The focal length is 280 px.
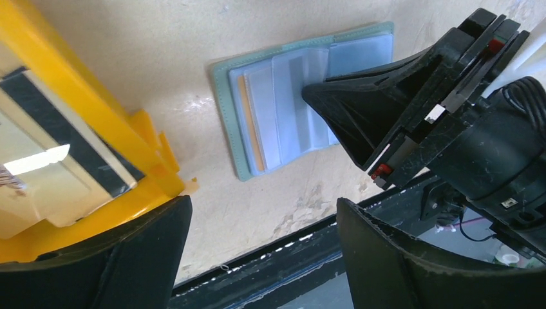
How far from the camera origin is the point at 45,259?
2.67 inches

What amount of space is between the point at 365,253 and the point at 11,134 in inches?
7.03

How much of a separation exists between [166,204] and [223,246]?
17.6 centimetres

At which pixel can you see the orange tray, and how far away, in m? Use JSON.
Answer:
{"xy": [139, 161], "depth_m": 0.123}

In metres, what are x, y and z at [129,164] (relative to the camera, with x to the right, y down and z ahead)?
(-0.094, 0.005, 0.175)

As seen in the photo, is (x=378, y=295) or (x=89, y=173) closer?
(x=378, y=295)

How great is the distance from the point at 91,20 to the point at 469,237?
69.8 cm

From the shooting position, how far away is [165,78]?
0.601 ft

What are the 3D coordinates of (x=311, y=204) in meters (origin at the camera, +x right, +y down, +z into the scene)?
(0.039, 0.054, 0.316)

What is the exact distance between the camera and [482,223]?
0.560m

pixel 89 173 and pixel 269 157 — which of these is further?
pixel 269 157

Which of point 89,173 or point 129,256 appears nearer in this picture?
point 129,256

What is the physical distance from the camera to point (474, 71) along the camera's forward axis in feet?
0.411

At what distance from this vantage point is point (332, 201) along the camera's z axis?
13.06 inches

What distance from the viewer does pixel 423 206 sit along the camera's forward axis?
0.431m

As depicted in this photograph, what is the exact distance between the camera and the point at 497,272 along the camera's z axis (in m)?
0.041

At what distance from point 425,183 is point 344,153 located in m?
0.189

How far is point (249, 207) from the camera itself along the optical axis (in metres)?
0.275
